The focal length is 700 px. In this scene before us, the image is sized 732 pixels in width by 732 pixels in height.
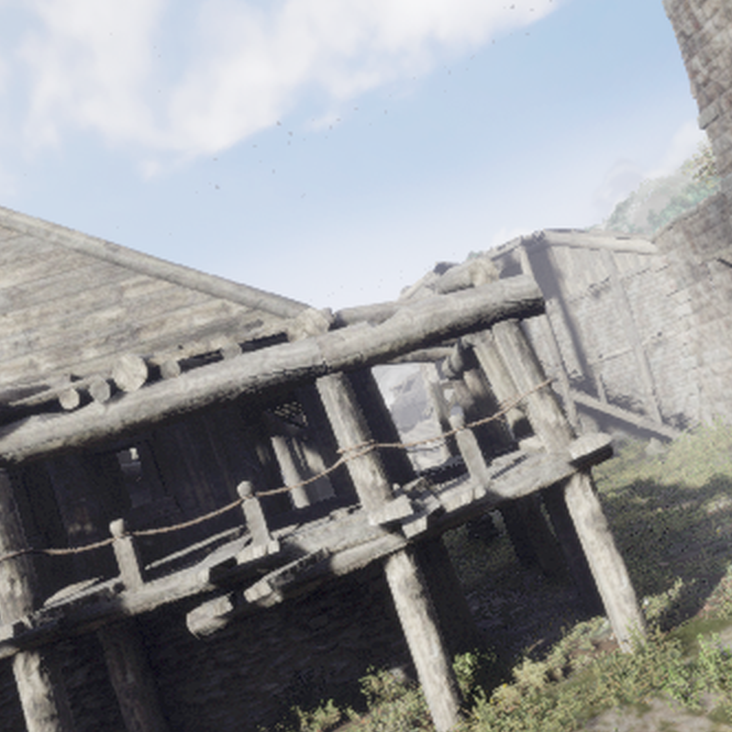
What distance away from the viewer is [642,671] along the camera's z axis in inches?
265

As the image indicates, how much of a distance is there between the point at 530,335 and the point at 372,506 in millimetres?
24471

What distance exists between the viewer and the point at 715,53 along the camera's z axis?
1663cm

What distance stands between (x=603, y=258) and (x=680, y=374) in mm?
5794

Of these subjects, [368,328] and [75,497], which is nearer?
[368,328]

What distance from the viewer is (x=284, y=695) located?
1014cm

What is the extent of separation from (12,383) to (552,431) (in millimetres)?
8206

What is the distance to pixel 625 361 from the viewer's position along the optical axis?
28.6 metres

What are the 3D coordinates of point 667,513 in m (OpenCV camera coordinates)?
(6.74, 3.32, 14.75)

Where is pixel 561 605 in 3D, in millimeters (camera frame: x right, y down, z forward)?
(3354, 4118, 11331)

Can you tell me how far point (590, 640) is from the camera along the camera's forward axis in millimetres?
9352

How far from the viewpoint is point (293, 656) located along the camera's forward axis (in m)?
10.2

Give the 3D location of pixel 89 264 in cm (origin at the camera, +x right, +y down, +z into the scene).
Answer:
(-418, -147, 1167)

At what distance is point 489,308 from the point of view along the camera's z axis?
9008 millimetres

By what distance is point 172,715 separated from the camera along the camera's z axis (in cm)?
1014

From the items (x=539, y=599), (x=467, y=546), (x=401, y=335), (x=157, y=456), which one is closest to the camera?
(x=401, y=335)

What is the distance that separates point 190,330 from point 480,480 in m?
5.45

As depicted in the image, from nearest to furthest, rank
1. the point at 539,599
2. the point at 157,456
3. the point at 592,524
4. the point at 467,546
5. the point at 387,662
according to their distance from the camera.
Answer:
the point at 592,524 < the point at 387,662 < the point at 157,456 < the point at 539,599 < the point at 467,546

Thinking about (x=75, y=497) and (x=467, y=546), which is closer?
(x=75, y=497)

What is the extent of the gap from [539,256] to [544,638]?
76.2 ft

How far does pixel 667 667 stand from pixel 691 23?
16.1 m

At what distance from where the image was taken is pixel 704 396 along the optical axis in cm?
2151

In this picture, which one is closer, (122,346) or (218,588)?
(218,588)
